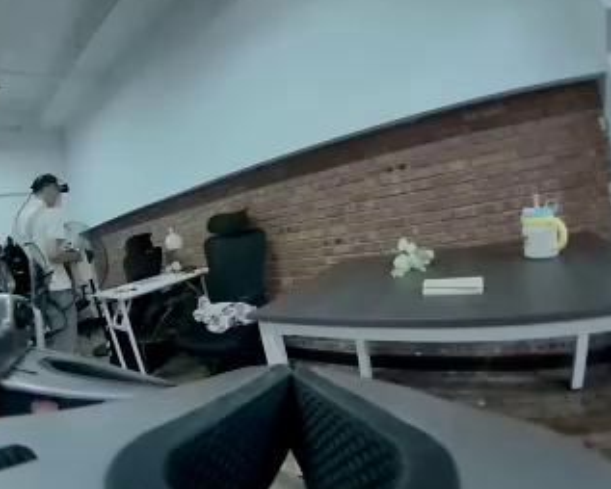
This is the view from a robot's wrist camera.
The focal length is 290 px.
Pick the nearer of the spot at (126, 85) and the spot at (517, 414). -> The closer one is the spot at (517, 414).
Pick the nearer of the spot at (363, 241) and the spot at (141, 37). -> The closer one is the spot at (363, 241).
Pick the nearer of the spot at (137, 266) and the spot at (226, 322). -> The closer one is the spot at (226, 322).
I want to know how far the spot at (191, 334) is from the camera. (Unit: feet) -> That's 5.5 feet.
